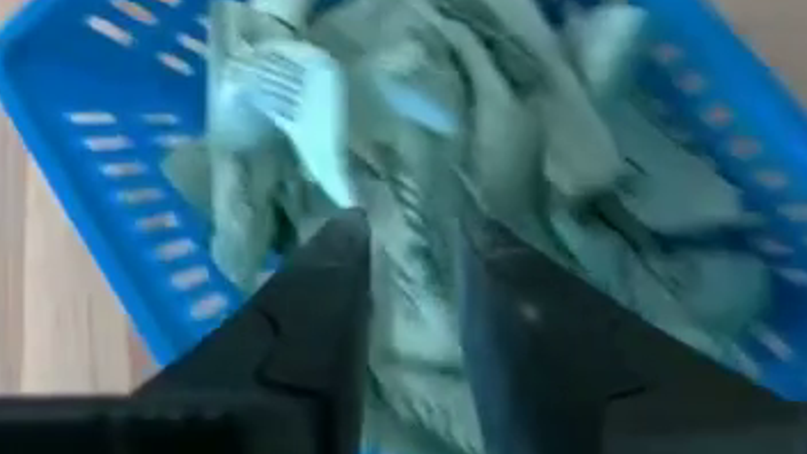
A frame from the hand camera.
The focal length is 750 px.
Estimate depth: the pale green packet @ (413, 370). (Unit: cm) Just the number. 13.1
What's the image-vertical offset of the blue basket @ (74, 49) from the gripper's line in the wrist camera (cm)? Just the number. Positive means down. -1.7
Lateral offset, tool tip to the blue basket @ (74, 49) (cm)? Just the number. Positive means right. -6.9
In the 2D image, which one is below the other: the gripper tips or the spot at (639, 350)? the spot at (639, 350)
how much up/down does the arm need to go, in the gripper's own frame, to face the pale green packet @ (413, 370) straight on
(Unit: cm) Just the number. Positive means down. 3.0
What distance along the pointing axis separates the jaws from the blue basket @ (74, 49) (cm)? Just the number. 5.5
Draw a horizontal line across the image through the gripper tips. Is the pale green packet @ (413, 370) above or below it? below
